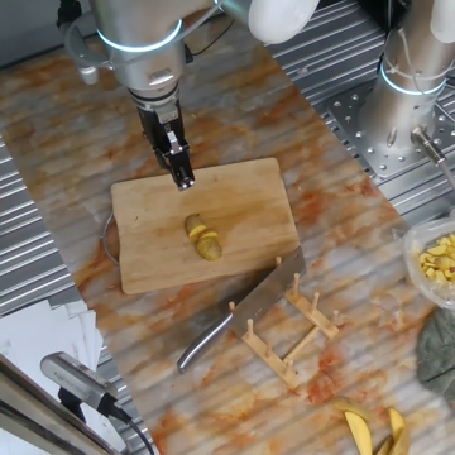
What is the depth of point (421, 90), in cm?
107.6
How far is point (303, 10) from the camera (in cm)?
64.8
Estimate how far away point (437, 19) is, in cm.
91.8
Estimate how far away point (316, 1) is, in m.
0.657
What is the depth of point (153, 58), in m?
0.701
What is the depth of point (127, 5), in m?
0.622
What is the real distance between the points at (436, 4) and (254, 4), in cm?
40.2
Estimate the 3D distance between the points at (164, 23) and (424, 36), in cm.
49.0
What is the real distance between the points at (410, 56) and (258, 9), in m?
0.478
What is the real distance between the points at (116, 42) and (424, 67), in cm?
57.2
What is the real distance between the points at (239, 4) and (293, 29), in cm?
6.9
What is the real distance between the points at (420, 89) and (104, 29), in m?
0.618
